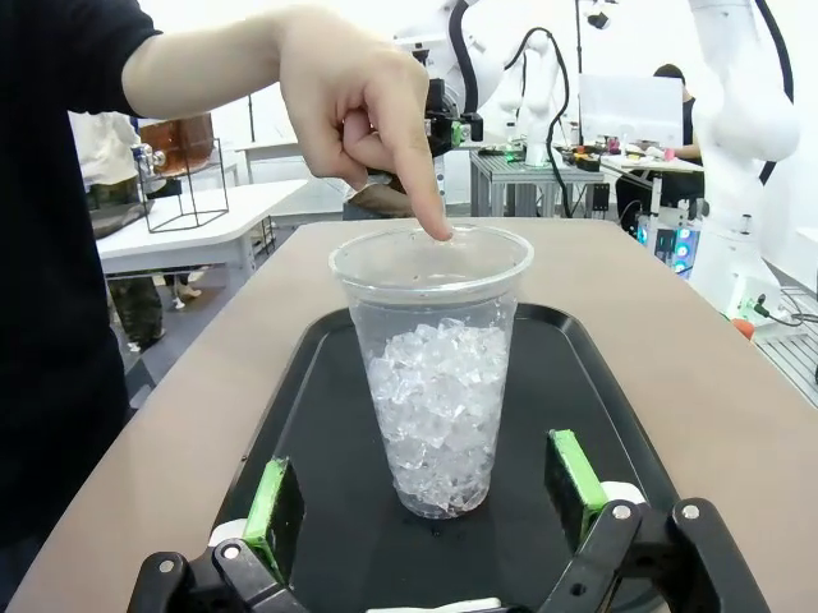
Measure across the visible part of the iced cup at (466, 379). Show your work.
Physical size ≈ 13.2 cm
Endpoints: (424, 233), (492, 466)
Size in pixels = sqrt((492 - 424)^2 + (466 - 233)^2) = 243 px
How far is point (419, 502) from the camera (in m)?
0.25
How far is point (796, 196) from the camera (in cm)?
238.6
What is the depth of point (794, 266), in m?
2.53
